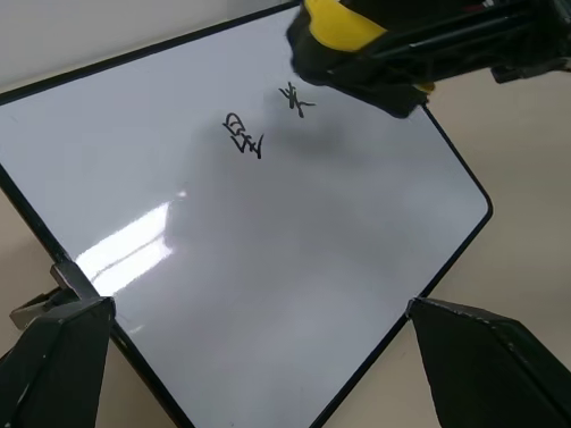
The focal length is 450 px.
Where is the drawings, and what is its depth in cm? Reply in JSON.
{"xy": [242, 135], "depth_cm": 23.6}
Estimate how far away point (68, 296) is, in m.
0.173
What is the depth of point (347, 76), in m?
0.178
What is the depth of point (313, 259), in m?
0.233
